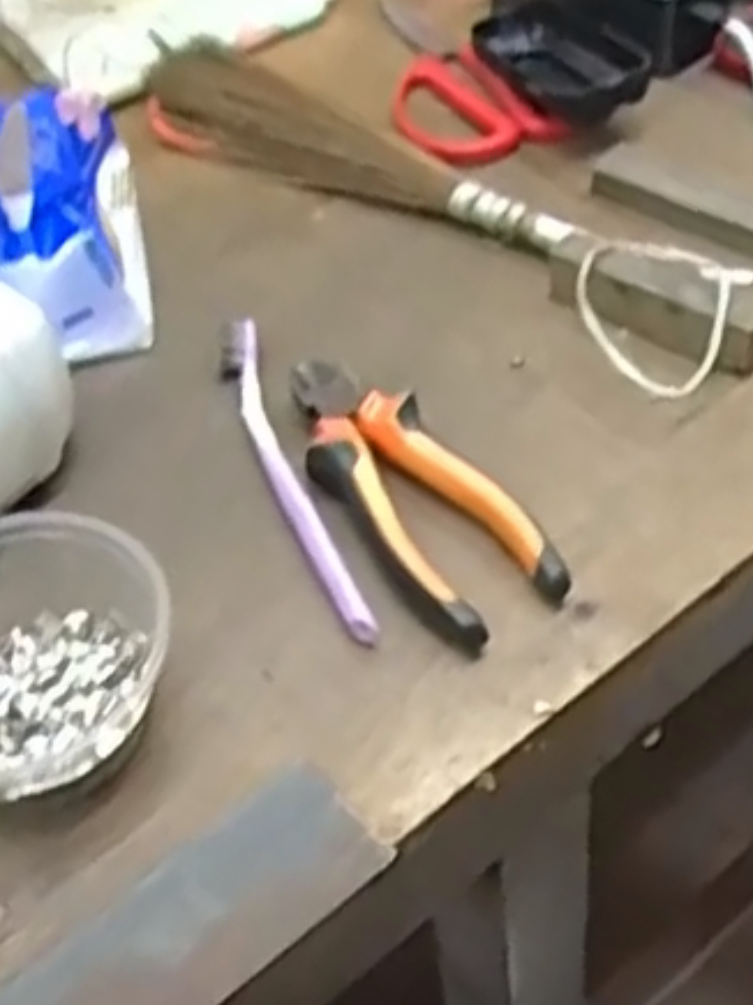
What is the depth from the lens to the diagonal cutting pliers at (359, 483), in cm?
53.3
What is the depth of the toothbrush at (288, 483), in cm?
55.2
